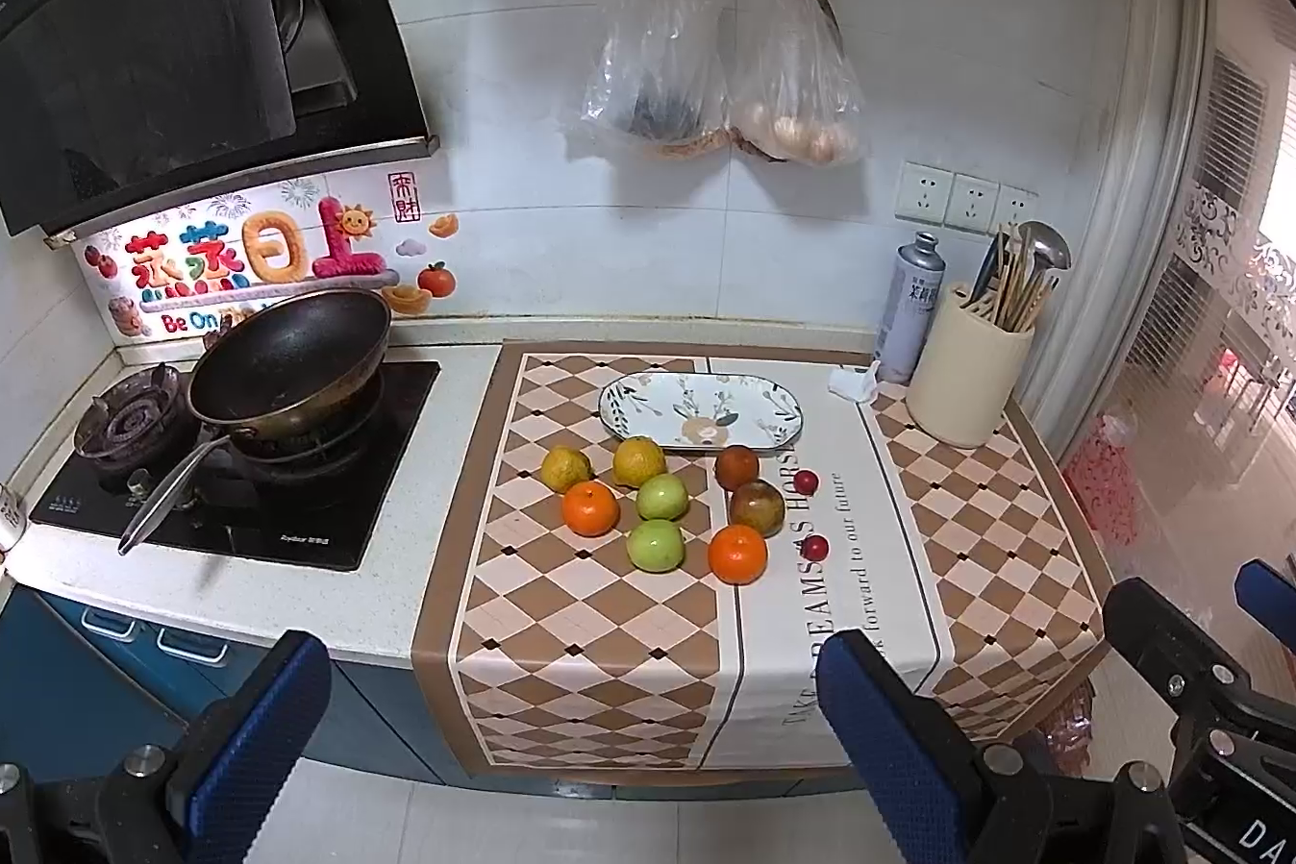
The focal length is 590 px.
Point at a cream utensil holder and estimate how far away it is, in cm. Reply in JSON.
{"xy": [965, 378], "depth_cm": 67.6}
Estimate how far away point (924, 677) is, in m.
0.539
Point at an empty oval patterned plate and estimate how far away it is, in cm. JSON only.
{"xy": [700, 410], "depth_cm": 81.3}
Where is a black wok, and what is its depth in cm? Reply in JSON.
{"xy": [288, 364], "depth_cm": 82.3}
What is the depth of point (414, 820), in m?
1.079
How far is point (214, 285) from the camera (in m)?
0.918
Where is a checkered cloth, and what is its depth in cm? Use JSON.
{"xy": [586, 632], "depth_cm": 58.1}
